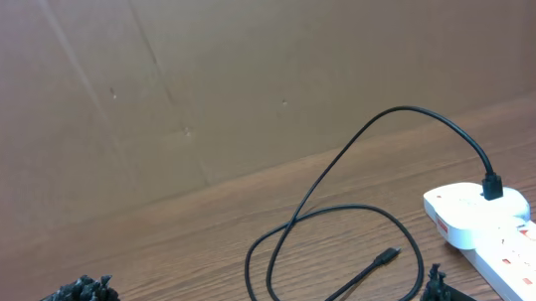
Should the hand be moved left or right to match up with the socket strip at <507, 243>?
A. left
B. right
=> B. right
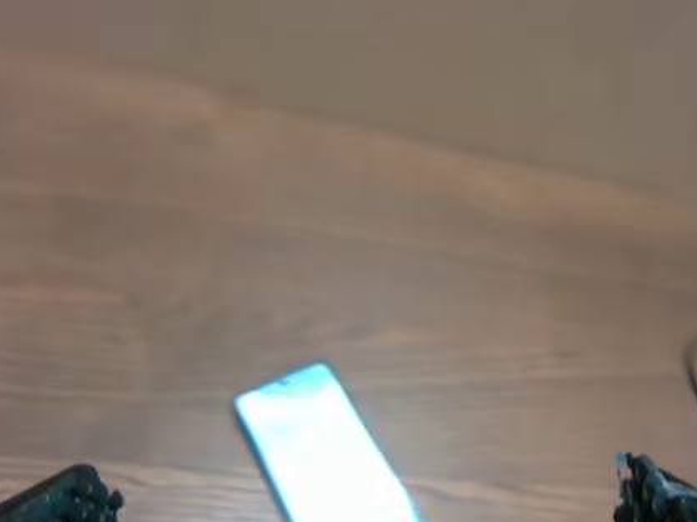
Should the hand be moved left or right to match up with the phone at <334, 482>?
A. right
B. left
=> B. left
